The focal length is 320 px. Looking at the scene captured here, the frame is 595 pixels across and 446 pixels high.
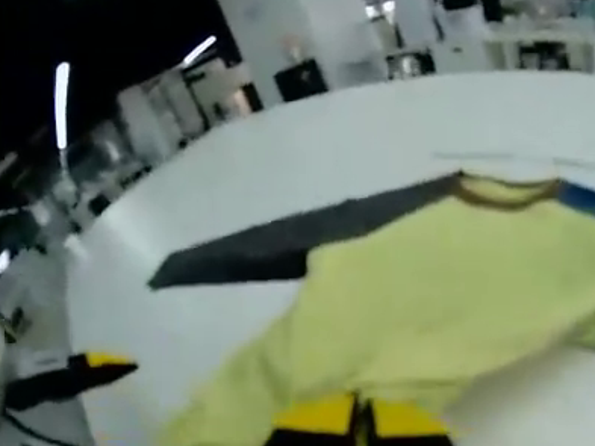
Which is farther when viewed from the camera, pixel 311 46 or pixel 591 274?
pixel 311 46

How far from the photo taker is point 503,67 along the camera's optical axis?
2033mm

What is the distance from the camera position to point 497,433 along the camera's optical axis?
4.95 inches

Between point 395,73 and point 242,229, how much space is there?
318.4 cm

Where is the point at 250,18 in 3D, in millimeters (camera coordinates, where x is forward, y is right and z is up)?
(2596, -538, 1962)

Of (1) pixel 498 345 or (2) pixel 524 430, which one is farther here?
(1) pixel 498 345

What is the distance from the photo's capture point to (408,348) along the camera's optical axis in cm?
19.7

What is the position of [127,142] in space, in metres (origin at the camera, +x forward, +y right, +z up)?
(5.172, -3.176, 1.509)

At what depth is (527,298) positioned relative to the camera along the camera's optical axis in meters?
0.181

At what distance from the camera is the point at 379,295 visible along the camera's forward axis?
254 millimetres

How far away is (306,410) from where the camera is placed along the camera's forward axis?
9.6 centimetres

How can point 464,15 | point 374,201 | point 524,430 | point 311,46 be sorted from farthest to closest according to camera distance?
point 311,46 > point 464,15 > point 374,201 > point 524,430

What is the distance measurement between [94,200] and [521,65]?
6.909 meters

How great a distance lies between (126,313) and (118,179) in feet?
18.288

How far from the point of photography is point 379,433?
8.0 centimetres

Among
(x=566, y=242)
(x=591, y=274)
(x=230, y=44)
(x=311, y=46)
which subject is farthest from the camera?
(x=230, y=44)

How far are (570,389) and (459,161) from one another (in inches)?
13.28

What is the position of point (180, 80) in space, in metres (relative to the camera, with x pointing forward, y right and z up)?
(5.581, -2.397, 2.809)

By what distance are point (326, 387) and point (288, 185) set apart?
398 mm

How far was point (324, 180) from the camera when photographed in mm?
507

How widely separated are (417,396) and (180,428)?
0.202 meters

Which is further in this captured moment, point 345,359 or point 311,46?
point 311,46

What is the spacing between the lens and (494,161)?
0.359 meters
